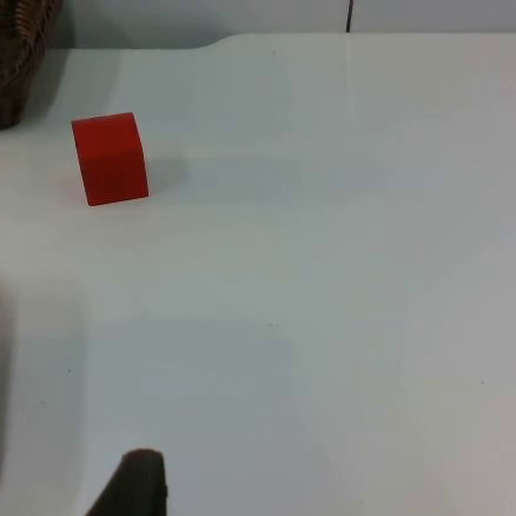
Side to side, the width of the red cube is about 4.8 cm.
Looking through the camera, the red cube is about 53.3 cm away.
